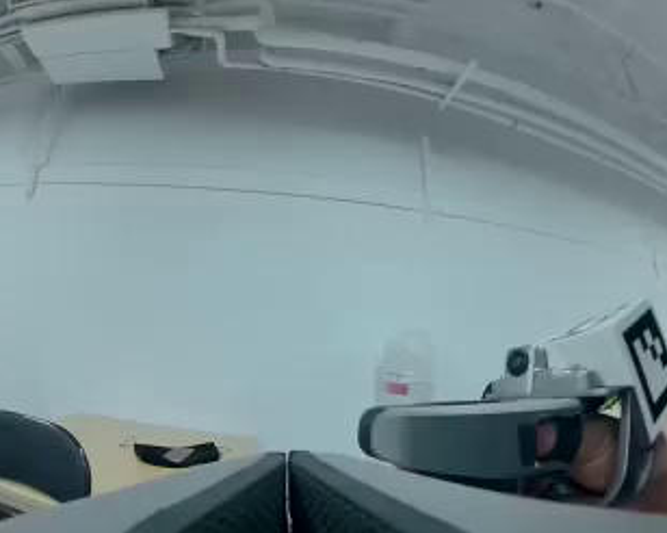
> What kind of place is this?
A room with exposed ceiling pipes
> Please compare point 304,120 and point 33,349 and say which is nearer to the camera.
point 33,349
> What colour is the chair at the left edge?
The chair at the left edge is black.
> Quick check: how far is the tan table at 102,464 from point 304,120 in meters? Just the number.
2.27
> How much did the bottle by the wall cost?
Can't tell from the photo
